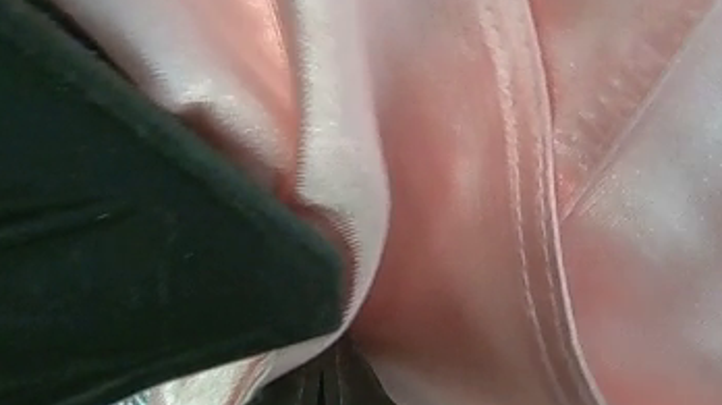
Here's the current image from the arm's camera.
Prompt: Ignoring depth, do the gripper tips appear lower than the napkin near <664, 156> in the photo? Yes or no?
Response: Yes

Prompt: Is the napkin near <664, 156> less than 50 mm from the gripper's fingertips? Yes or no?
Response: No

